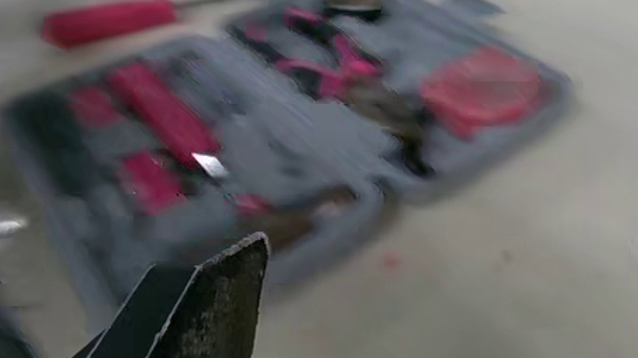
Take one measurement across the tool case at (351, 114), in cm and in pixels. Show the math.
Actual size ~ 25.2 cm
Opposite edges: (50, 231), (518, 50)
Size in the image = sqrt((518 - 50)**2 + (231 - 50)**2) = 502 px
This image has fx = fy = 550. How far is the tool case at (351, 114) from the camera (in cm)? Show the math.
Distance from the camera = focal length * actual size / size in the image = 550 * 25.2 / 502 = 27.6 cm
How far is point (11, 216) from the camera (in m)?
0.258
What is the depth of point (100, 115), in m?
0.284
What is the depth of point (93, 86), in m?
0.301
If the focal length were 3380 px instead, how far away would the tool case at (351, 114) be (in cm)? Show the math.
Distance from the camera = focal length * actual size / size in the image = 3380 * 25.2 / 502 = 169.7 cm
